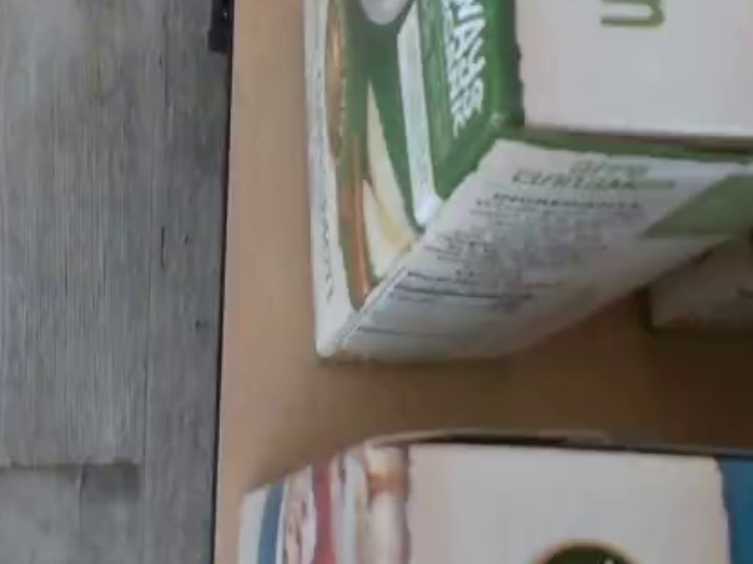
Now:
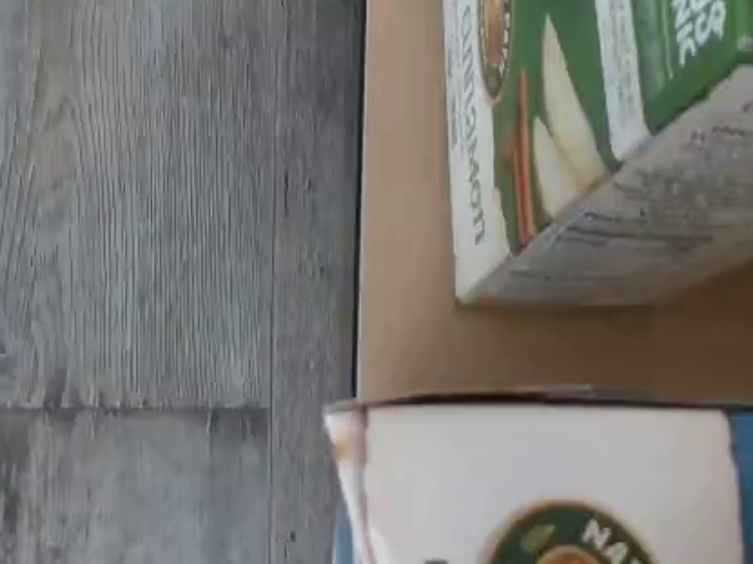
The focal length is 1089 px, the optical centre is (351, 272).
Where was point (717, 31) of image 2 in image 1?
[477, 107]
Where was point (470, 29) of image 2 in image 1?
[321, 92]
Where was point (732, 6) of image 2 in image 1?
[488, 84]
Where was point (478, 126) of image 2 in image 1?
[326, 185]
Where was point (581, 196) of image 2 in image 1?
[399, 257]
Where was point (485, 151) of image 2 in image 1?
[331, 210]
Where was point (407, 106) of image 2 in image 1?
[271, 164]
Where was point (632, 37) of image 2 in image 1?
[424, 108]
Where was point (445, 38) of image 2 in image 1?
[306, 99]
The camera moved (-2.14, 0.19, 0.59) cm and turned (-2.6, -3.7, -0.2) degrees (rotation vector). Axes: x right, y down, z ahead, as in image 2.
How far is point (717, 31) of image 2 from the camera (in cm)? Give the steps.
In image 1: (477, 107)
Lens distortion: small
Corrected for the turn = (477, 107) rotated by (2.6, 3.7, 0.2) degrees = (551, 55)
Parallax in x = 551 - 717 = -166 px
Pixels from centre = 551 - 351 = 200 px
Depth = (focal length * move right - pixels from centre * move ahead) / parallax = (1089 * (-2.14) - 200 * 0.59) / (-166) = (-2330.46 - 118) / (-166) = -2448.46 / (-166) = 14.7 cm
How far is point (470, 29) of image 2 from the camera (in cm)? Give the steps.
In image 1: (321, 92)
Lens distortion: small
Corrected for the turn = (321, 92) rotated by (2.6, 3.7, 0.2) degrees = (392, 41)
Parallax in x = 392 - 470 = -78 px
Pixels from centre = 392 - 351 = 41 px
Depth = (focal length * move right - pixels from centre * move ahead) / parallax = (1089 * (-2.14) - 41 * 0.59) / (-78) = (-2330.46 - 24.19) / (-78) = -2354.65 / (-78) = 30.2 cm
